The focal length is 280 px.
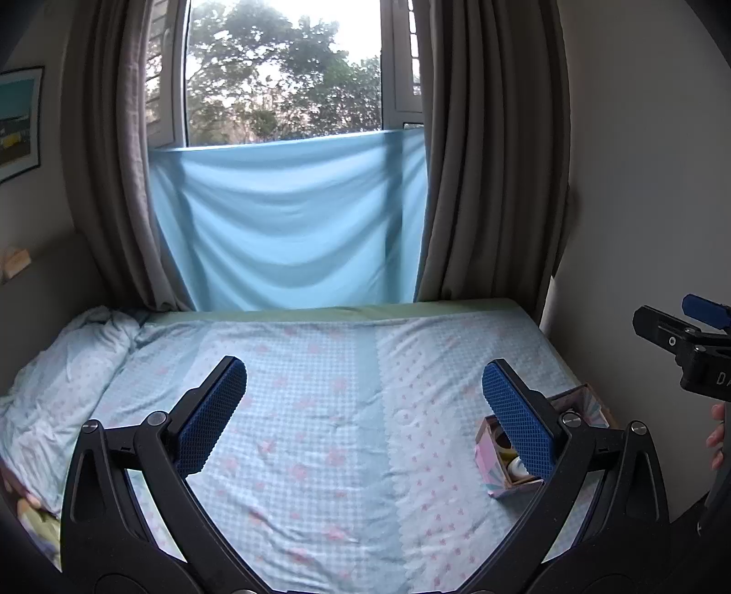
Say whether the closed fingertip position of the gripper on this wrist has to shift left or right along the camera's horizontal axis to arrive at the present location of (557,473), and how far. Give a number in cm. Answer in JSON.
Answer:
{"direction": "right", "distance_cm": 5.0}

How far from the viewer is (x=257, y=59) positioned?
813mm

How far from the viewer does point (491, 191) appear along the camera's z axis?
882mm

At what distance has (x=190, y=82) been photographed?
32.49 inches

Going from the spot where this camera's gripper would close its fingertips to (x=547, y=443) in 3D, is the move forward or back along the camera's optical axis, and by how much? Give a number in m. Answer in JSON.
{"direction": "back", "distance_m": 0.069}

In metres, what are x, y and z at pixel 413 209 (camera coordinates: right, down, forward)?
(0.199, -0.301, 1.115)

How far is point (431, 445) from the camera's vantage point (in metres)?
0.549

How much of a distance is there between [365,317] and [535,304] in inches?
28.05

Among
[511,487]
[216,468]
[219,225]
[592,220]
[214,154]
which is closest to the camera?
[511,487]

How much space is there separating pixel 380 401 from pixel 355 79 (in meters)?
1.117

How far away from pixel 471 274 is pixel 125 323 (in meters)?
1.384

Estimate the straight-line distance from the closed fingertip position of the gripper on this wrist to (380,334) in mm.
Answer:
775

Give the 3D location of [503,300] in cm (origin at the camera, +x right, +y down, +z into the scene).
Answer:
(55.4, 6.8, 103.4)

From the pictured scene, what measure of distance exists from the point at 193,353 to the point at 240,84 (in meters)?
1.056

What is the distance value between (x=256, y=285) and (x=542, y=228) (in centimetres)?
122.6

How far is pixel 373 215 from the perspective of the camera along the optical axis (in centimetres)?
111.5

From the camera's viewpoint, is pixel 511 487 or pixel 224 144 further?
pixel 224 144

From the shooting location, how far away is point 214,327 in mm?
910

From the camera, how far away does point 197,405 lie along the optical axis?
0.247 feet

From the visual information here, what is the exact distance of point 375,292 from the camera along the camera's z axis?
4.189 feet

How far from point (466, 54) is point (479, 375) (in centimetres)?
100.0

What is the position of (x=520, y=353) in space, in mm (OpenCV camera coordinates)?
(486, 219, 766)

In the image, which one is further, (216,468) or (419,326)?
(419,326)

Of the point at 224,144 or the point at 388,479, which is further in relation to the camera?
the point at 224,144

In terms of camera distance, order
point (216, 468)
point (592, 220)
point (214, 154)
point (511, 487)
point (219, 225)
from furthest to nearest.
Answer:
point (219, 225) → point (214, 154) → point (592, 220) → point (216, 468) → point (511, 487)

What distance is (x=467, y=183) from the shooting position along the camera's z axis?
2.801ft

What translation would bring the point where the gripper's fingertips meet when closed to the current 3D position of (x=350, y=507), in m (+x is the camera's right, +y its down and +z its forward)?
(-0.029, 0.408, 0.296)
